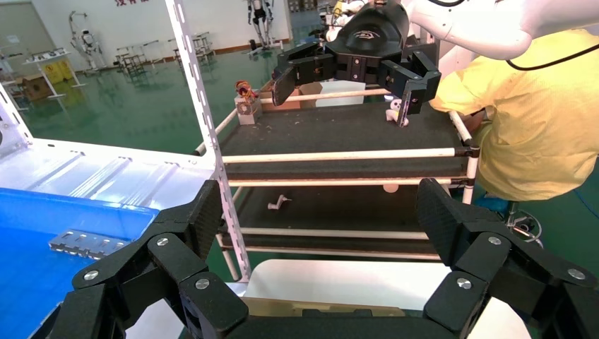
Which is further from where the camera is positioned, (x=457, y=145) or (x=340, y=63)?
(x=457, y=145)

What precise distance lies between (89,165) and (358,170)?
2.609 ft

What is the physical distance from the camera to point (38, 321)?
36.1 centimetres

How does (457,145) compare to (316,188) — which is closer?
(457,145)

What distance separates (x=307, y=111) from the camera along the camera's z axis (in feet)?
5.379

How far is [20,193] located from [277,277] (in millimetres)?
524

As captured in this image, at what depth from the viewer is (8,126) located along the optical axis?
0.652m

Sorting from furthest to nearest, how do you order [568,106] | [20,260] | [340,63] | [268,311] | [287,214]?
1. [287,214]
2. [568,106]
3. [268,311]
4. [20,260]
5. [340,63]

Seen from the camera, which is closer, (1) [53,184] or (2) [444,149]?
(1) [53,184]

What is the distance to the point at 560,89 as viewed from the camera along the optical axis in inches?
39.30

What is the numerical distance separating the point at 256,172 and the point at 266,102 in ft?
2.101

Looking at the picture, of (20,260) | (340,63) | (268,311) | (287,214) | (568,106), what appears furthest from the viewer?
(287,214)

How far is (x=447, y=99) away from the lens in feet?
4.002

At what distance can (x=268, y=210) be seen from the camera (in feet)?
5.047

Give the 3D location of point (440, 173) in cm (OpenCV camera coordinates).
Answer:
(47.4, 0.1, 103.6)

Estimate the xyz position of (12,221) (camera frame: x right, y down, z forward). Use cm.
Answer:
(-45.1, 7.6, 47.8)

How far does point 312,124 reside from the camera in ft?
4.772

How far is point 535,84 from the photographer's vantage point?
1025 millimetres

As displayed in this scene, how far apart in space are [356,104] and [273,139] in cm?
63.1

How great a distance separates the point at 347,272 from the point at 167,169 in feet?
1.599

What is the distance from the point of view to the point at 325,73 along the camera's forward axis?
30.3cm

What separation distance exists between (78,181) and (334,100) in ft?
4.540

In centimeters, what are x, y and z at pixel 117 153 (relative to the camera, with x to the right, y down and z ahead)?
(-40.3, -4.3, 67.5)
